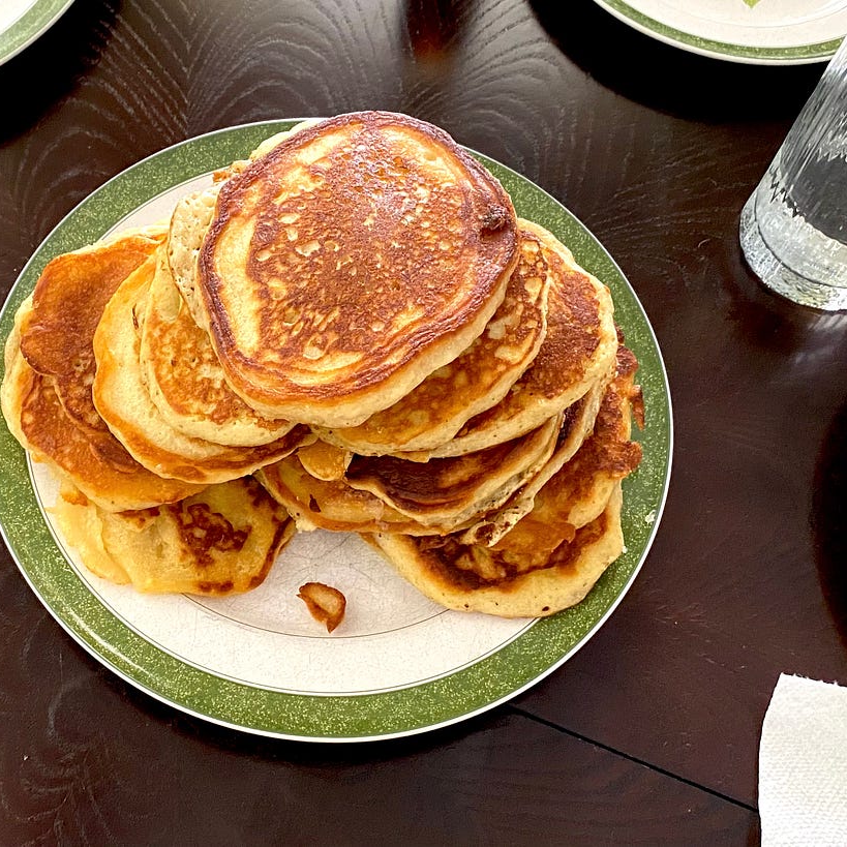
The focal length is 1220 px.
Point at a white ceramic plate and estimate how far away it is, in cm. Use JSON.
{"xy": [270, 622], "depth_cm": 47.2}
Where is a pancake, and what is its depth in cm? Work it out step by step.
Position in the image: (352, 266)
Endpoints: (228, 380), (472, 160)
Size in the image = sqrt((472 - 228)^2 + (380 - 160)^2) = 329 px
Actual size: about 11.5 cm
Distance = focal length * actual size / size in the image = 1220 * 11.5 / 329 = 42.6 cm
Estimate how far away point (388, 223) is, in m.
0.431
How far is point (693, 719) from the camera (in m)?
0.472
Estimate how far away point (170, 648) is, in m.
0.465
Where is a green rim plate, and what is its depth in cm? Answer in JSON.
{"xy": [293, 705], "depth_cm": 45.5}
